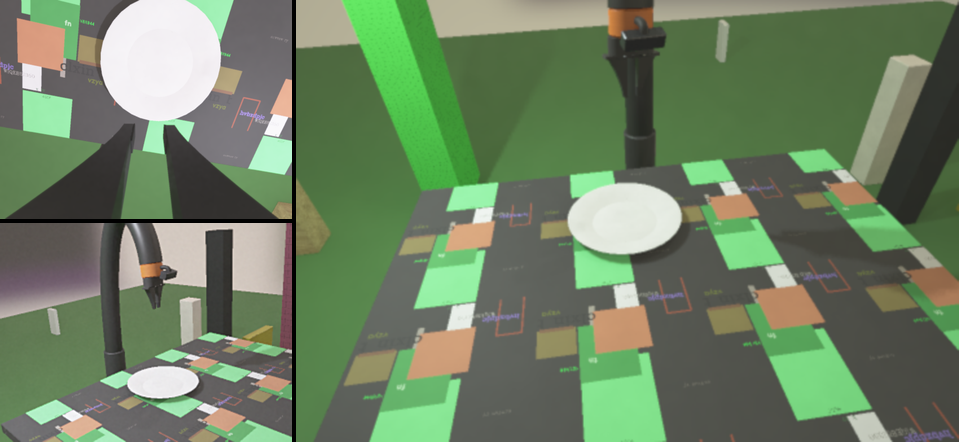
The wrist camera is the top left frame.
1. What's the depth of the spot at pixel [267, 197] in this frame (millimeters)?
1400
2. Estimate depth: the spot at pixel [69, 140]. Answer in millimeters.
1190
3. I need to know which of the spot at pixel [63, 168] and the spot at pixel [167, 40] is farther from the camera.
spot at pixel [63, 168]
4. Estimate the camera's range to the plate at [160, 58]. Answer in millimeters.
339
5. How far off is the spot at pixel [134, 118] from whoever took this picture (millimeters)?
381
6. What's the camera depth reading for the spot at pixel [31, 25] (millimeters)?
318
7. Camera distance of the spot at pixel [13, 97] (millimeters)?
359
